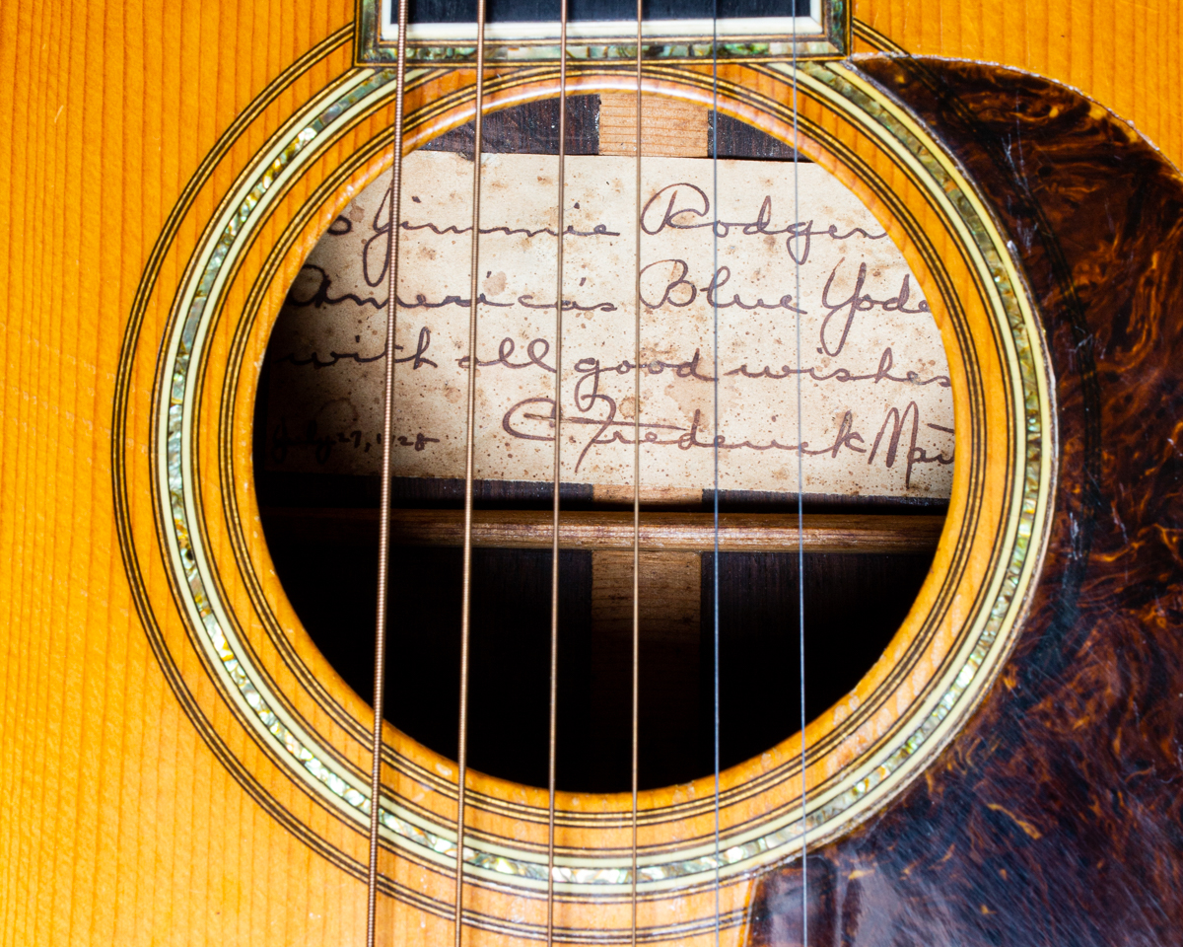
From where this photo was taken, how far away is the paper label inside guitar @ (x=692, y=274)? (in cm) Round it. 19cm from the camera.
